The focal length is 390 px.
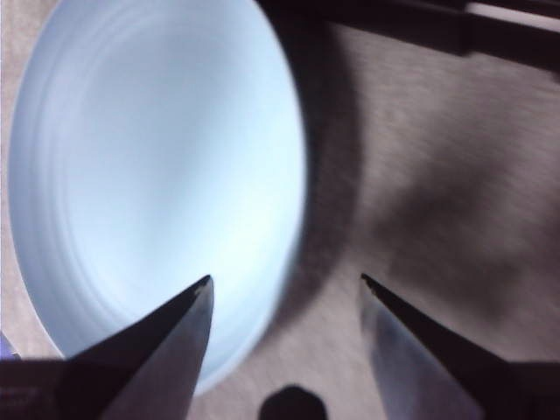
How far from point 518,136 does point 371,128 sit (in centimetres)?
4.6

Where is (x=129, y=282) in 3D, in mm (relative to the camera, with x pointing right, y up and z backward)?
(-85, -40, -213)

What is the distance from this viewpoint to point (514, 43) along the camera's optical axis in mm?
113

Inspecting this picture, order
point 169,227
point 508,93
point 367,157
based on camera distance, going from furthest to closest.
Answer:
point 169,227 → point 367,157 → point 508,93

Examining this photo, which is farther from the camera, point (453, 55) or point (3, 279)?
point (3, 279)

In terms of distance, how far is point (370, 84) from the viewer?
143mm

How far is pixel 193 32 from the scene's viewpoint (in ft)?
0.607

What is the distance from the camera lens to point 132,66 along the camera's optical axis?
0.687 feet

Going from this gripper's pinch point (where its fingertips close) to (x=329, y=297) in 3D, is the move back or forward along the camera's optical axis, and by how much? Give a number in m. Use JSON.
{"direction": "forward", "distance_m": 0.019}

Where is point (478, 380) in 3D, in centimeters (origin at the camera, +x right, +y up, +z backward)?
(3.3, -2.9, -6.8)

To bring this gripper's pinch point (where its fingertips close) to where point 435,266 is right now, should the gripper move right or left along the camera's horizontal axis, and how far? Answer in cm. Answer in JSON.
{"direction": "right", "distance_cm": 5.0}

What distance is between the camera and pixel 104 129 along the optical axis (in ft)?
0.730

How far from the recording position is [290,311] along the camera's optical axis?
0.161 meters

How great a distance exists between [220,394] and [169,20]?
179 mm

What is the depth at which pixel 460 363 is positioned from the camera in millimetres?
79

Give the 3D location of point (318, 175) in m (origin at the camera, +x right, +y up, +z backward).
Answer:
(0.012, 0.013, -0.154)

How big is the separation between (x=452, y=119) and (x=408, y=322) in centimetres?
7.0

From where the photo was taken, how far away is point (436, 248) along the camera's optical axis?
13.2cm

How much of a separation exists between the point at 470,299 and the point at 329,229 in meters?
0.053

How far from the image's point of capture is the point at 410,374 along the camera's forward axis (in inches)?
3.65

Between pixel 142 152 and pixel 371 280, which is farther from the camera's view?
pixel 142 152

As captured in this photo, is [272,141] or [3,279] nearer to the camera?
[272,141]

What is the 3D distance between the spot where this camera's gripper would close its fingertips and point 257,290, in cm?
3.4

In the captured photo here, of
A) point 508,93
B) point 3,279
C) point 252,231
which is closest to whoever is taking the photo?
point 508,93

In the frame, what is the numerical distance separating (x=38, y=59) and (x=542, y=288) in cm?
26.1

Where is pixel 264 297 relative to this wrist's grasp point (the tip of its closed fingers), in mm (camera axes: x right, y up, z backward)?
(-9, -10, -26)

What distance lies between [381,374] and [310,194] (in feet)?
0.233
